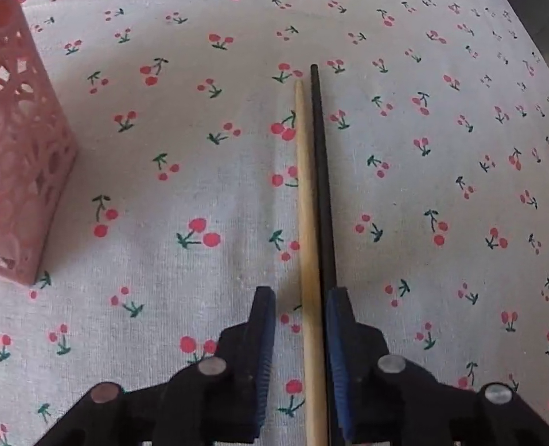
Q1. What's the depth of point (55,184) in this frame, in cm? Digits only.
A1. 12.6

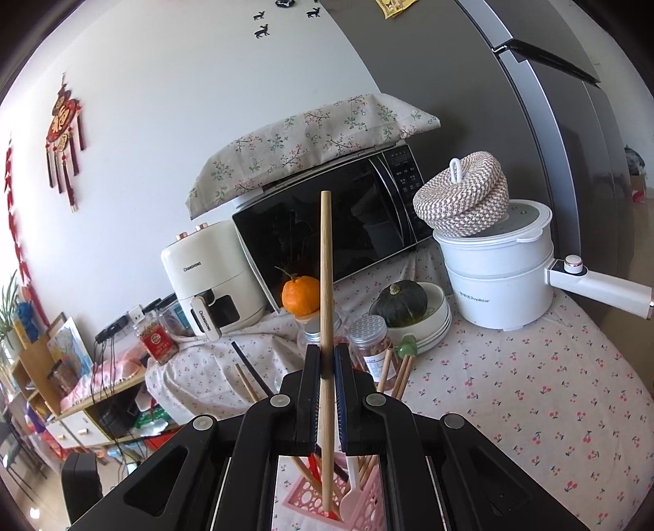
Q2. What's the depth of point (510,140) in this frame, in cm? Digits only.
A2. 37.6

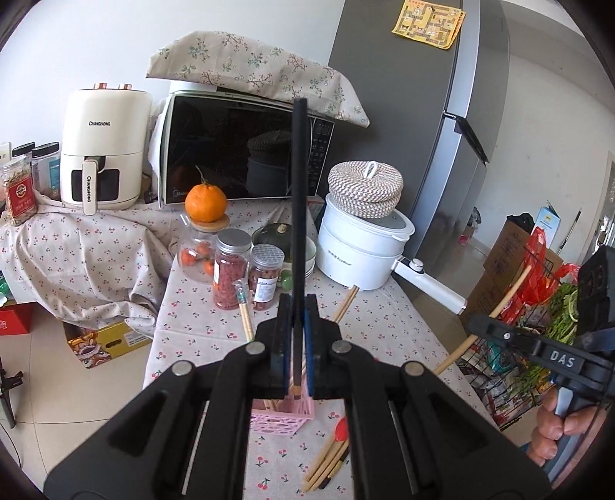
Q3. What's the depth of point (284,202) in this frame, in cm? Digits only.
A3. 74.0

